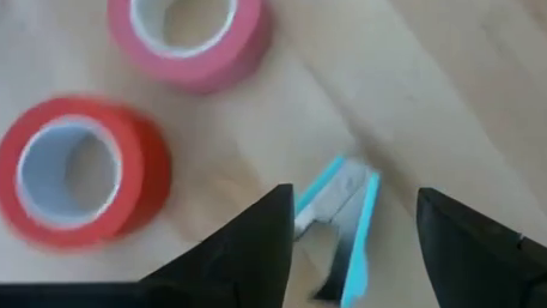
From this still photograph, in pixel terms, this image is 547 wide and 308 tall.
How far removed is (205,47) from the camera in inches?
6.07

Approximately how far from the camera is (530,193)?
0.150 meters

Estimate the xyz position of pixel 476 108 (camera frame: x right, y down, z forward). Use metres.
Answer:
(0.087, -0.019, 0.157)

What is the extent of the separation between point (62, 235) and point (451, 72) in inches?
6.70

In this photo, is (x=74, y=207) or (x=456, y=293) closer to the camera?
(x=456, y=293)

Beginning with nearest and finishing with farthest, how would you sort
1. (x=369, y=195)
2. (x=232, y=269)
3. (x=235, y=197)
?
(x=232, y=269) < (x=369, y=195) < (x=235, y=197)

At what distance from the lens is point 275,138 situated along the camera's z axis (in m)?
0.171

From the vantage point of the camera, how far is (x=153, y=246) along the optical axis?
7.00 inches

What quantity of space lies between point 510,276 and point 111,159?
0.168 m

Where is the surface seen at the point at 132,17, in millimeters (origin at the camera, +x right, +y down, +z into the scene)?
(-57, -55, 162)

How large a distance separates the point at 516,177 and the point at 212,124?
133mm

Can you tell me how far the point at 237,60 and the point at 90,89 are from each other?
0.079 meters

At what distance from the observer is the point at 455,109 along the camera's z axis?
158mm

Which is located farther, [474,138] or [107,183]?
[107,183]

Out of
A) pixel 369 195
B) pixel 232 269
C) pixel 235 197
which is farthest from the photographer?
pixel 235 197

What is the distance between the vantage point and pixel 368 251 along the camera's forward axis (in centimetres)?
16.1

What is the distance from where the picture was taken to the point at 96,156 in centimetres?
18.6

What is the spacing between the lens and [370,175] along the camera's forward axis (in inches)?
6.26

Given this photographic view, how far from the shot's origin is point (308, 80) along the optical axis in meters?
0.171

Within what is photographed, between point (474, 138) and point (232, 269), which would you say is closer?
point (232, 269)

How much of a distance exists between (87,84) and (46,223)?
6.5 centimetres

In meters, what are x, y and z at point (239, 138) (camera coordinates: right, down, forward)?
(-0.014, -0.007, 0.174)

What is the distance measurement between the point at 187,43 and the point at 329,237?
0.108 metres
